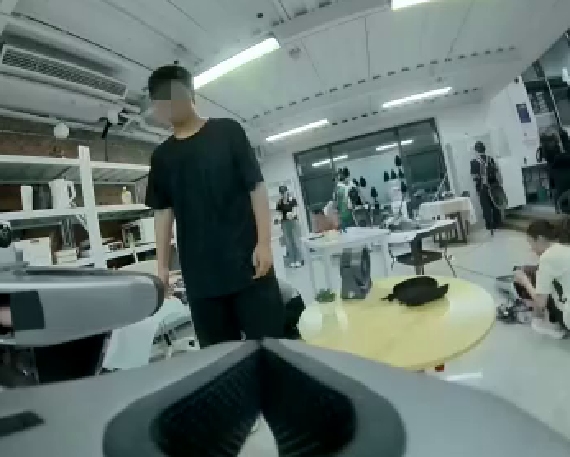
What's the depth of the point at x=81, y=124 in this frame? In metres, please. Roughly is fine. 2.1 m
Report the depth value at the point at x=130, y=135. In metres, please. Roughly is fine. 2.7 m
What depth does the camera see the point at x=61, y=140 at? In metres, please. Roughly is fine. 2.0 m
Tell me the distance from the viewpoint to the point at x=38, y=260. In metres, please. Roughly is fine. 1.3 m
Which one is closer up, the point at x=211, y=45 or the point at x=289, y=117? the point at x=211, y=45
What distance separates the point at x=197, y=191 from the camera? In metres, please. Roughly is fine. 1.0 m
